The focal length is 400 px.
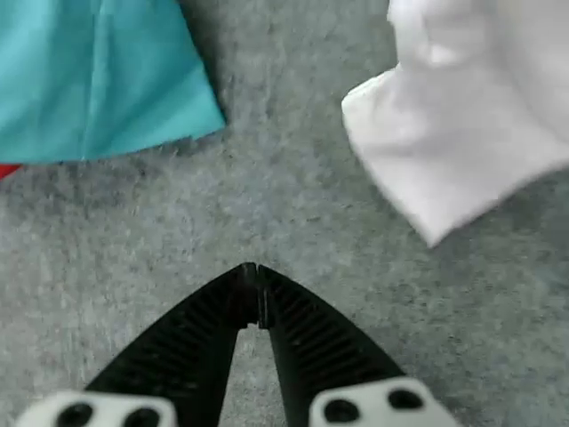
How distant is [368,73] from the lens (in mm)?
243

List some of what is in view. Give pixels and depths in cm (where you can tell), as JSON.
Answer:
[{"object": "white shirt", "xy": [471, 116]}, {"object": "teal shirt", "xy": [90, 72], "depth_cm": 19.3}]

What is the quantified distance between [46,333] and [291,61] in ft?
0.713

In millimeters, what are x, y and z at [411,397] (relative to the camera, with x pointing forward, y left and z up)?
(76, -26, -35)

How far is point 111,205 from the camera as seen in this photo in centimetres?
24.2

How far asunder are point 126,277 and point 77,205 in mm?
52

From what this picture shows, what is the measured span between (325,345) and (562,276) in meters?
0.218

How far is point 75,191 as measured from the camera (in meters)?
0.242

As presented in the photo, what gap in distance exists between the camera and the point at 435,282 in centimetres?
24.0

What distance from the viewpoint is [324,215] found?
0.792 feet

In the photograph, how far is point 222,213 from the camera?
0.793 feet

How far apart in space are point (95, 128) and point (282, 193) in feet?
0.349

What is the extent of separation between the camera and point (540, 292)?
0.788ft

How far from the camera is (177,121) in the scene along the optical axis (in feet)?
0.746

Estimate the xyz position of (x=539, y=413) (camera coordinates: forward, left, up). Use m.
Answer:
(0.238, -0.157, -0.121)

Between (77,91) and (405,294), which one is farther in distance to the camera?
(405,294)

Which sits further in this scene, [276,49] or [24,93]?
[276,49]
